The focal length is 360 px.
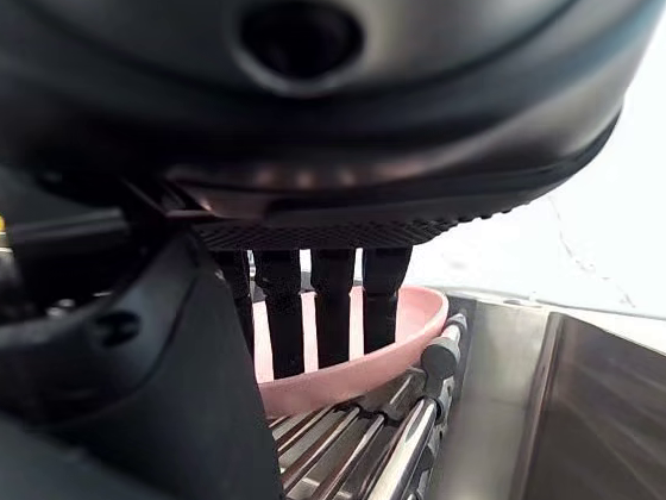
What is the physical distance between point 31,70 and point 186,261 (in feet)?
0.102

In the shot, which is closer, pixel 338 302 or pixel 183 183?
pixel 183 183

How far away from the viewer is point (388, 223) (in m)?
0.079

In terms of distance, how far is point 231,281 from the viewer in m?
0.111

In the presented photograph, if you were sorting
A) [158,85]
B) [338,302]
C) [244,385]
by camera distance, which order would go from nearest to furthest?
[158,85], [244,385], [338,302]

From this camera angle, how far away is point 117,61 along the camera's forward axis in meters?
0.047

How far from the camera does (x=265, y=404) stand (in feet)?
0.388

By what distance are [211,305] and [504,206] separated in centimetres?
5.9

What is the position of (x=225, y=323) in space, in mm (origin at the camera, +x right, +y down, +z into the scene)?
(-20, 14, 66)

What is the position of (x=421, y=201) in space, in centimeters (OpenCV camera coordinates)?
(1.6, -0.9, 6.8)

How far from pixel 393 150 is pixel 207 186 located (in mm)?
31

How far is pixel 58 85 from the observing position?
0.153 ft

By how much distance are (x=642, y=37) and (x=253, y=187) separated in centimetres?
6.1

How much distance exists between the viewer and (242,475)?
0.210 feet

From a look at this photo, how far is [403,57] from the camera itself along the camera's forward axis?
0.049 metres

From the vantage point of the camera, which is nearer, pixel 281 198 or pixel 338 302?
pixel 281 198

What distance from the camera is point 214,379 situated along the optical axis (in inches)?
2.42

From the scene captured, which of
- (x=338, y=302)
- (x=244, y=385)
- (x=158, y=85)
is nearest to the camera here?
(x=158, y=85)

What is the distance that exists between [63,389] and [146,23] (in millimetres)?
47

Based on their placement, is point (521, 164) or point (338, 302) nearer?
point (521, 164)

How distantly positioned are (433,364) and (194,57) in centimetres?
13.6

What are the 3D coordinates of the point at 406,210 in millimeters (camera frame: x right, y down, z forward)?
(14, -8, 70)

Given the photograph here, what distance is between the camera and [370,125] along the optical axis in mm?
54
